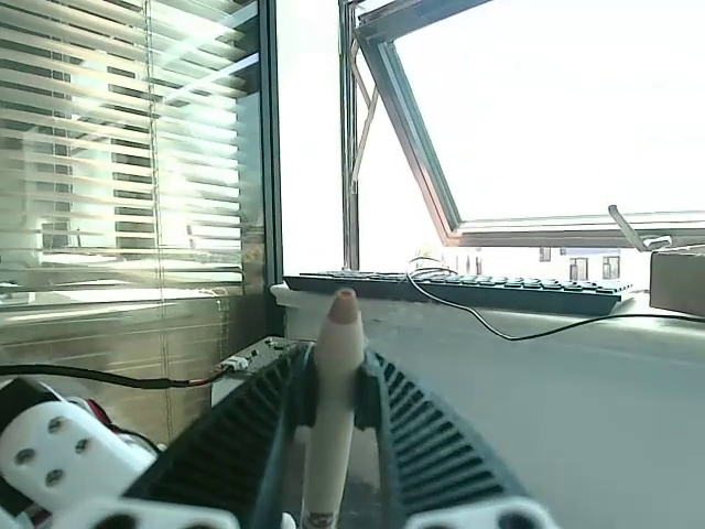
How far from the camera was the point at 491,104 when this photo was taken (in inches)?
35.69

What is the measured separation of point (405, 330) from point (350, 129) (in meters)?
0.425

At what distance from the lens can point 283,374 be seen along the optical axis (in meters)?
0.113

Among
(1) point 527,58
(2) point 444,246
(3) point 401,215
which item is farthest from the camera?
(2) point 444,246

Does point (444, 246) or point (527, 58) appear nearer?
point (527, 58)

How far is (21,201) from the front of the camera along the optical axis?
1.960ft

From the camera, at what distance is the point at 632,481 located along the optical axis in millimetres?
462

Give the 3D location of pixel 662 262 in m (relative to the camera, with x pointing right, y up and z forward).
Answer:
(0.262, 0.002, 0.438)

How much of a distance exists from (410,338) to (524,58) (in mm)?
516

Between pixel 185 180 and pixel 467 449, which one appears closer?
pixel 467 449

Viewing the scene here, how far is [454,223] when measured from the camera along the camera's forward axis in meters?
1.090

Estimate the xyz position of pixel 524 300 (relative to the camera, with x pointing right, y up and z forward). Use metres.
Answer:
(0.160, -0.035, 0.497)

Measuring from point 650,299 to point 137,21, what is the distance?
69.7cm

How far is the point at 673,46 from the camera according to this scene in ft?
2.255

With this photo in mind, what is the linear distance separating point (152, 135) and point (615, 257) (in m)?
0.772

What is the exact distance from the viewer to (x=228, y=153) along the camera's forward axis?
0.770 m

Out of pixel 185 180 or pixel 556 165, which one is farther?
pixel 556 165

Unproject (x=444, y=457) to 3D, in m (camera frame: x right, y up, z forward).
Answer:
(0.014, -0.035, 0.089)

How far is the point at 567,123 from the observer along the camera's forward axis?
84.4cm

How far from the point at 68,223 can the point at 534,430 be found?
610mm

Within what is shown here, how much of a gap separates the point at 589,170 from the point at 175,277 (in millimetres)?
709

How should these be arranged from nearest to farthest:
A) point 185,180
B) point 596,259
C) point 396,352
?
point 396,352 → point 185,180 → point 596,259

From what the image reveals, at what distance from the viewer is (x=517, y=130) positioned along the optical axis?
906 mm
